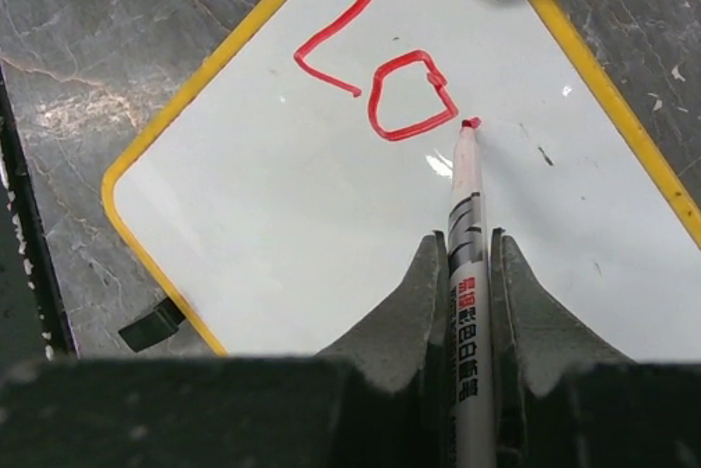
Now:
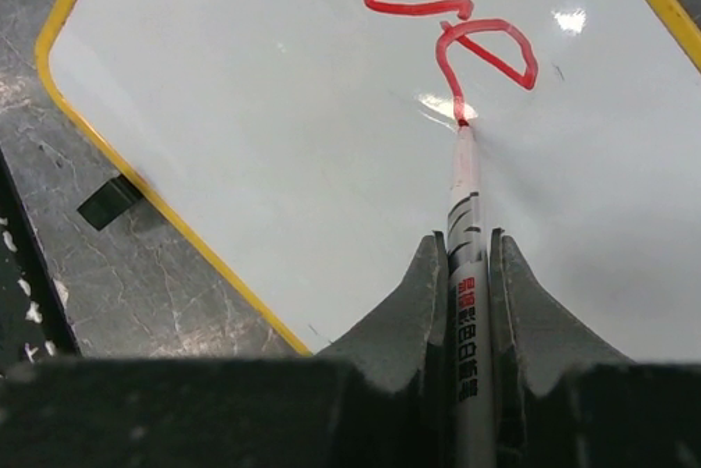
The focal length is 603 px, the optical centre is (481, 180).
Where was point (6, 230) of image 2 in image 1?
[48, 344]
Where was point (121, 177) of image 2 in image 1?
[166, 300]
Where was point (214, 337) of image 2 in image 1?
hidden
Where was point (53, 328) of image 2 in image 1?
hidden
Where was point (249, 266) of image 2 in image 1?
hidden
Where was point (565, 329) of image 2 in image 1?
on the gripper
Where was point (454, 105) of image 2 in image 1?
hidden
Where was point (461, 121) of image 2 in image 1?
hidden
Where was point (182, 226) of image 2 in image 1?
[222, 350]
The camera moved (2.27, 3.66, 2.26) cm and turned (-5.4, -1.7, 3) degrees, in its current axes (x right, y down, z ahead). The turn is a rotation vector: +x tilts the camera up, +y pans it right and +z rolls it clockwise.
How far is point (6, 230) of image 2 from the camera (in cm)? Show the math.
Same point in image 1: (48, 344)
Lens distortion: small
With the camera's turn undone = (48, 344) rotated by (5.4, 1.7, -3) degrees = (91, 303)
Shift in x = 91 - 6 = 85 px
Pixels from centre = 91 - 481 = -390 px
Depth = (focal length · move right - pixels from centre · move ahead) / shift = (603 · 2.27 - (-390) · 2.26) / 85 = (1368.81 - (-881.4)) / 85 = 2250.21 / 85 = 26.5 cm
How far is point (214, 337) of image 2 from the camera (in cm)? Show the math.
Same point in image 1: hidden, so can't triangulate
Depth by eye ≈ 27.9 cm
